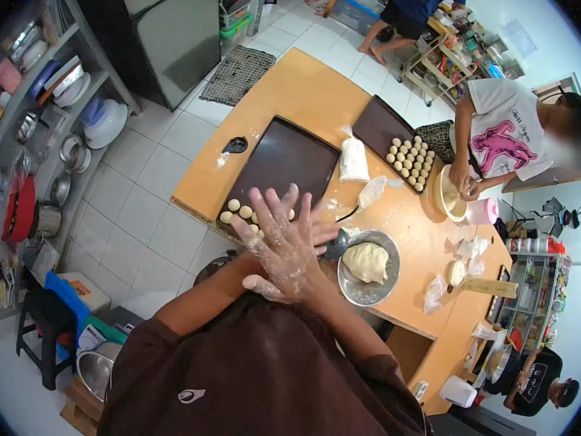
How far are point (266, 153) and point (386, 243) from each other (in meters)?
0.450

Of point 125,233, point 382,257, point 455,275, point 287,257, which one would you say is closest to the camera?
point 287,257

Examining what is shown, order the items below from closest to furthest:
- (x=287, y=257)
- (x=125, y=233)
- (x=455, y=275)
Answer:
(x=287, y=257) < (x=455, y=275) < (x=125, y=233)

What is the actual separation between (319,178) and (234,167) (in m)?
0.258

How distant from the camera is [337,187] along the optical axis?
0.683m

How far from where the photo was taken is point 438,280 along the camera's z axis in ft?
2.352

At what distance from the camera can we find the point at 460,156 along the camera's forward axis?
2.131 ft

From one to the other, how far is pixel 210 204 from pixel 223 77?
128.5 centimetres

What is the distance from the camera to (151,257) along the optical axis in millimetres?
1149

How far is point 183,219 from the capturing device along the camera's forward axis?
1.189 meters

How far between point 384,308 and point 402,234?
282mm

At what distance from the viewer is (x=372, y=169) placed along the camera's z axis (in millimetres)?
729

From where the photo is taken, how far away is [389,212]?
2.359 ft

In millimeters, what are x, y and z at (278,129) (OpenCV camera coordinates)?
(-37, -266, 638)

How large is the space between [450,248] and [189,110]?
1.697 metres

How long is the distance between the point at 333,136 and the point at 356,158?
10.7cm

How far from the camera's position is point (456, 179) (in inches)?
26.74

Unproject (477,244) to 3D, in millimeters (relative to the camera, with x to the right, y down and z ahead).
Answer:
(822, 104, 719)

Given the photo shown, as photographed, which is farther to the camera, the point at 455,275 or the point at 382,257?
the point at 455,275

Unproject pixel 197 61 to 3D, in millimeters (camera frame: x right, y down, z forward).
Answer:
(-683, -1171, 1260)

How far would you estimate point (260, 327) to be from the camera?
307mm
